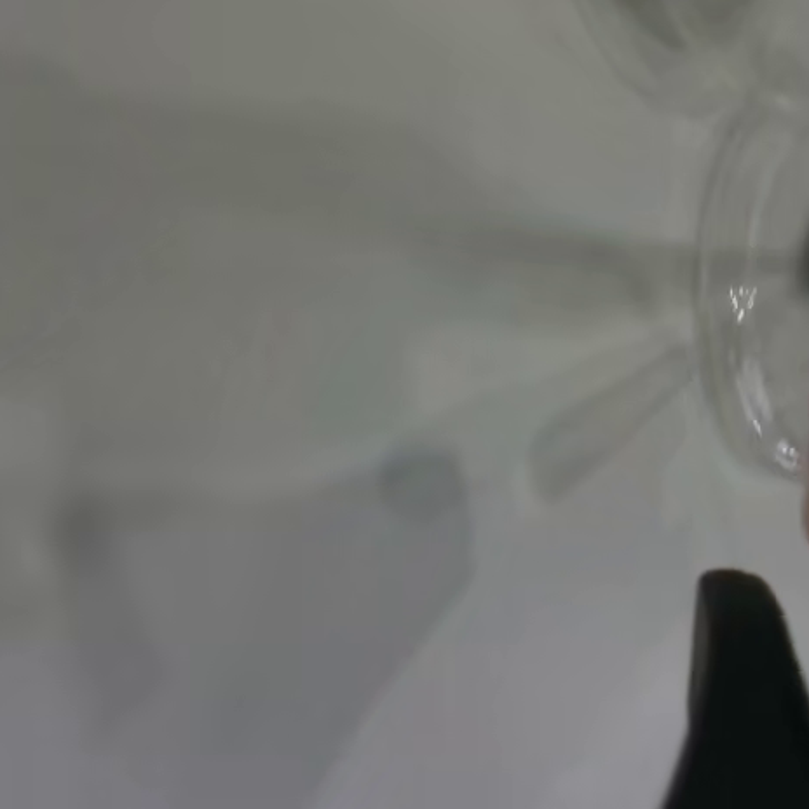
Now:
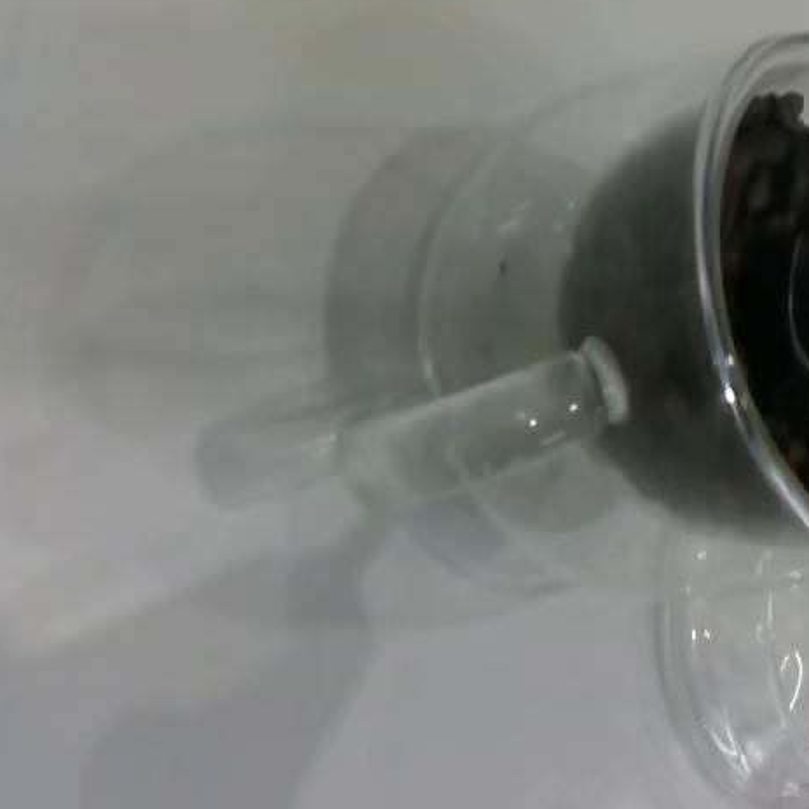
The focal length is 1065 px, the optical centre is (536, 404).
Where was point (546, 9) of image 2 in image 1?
out of view
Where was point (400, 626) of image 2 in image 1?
[507, 47]
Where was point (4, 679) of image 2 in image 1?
out of view
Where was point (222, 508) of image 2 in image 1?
out of view
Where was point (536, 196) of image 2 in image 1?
out of view
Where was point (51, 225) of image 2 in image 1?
out of view
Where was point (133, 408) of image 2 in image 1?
out of view
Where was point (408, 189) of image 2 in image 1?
out of view
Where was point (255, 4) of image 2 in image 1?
out of view
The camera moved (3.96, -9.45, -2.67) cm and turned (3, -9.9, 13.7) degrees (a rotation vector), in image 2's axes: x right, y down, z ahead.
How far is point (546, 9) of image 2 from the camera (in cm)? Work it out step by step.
Same point in image 1: out of view, so can't triangulate
Depth: about 26.3 cm
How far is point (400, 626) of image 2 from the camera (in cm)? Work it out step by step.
Same point in image 1: (507, 47)
Lens distortion: small
With the camera's turn undone = (507, 47) rotated by (-3, 9.9, -13.7) degrees = (613, 101)
Shift in y = 101 - 626 = -525 px
Pixels from centre = 101 - 404 = -303 px
Depth = (focal length * move down - pixels from centre * move ahead) / shift = (1065 * (-9.45) - (-303) * (-2.67)) / (-525) = (-10064.25 - 809.01) / (-525) = -10873.26 / (-525) = 20.7 cm
